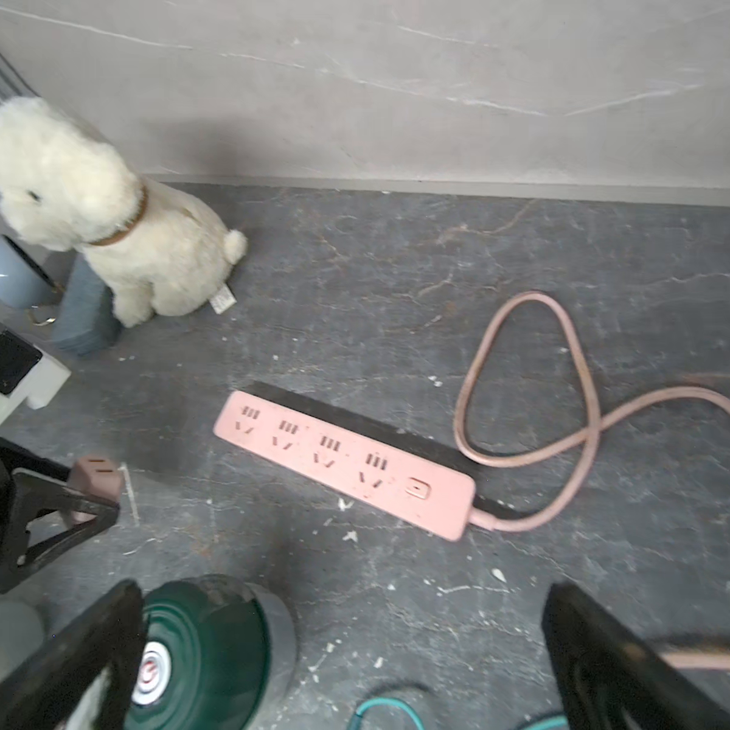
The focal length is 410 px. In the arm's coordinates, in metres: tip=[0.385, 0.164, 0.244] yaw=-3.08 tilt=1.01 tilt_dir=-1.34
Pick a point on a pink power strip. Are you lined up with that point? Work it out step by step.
Pink power strip: pixel (423, 493)
Going straight down, the gripper lands at: (437, 615)
Gap right in the picture ≈ -0.001 m
Gap up in the picture ≈ 0.071 m
Picture right, in the arm's axes = (cos(yaw), sin(yaw)) = (cos(-3.08), sin(-3.08)) = (-0.998, -0.062)
Picture up, in the arm's axes = (-sin(yaw), cos(yaw)) = (0.062, -0.998)
Move = gap right · picture right + gap up · picture up = -0.001 · (-0.998, -0.062) + 0.071 · (0.062, -0.998) = (0.005, -0.071) m
New position = tip + move = (0.385, 0.164) + (0.005, -0.071) = (0.390, 0.093) m
Distance to move = √(0.005² + (-0.071)²) = 0.071 m
Lined up (within 0.02 m)? 0.071 ≥ 0.02, so no
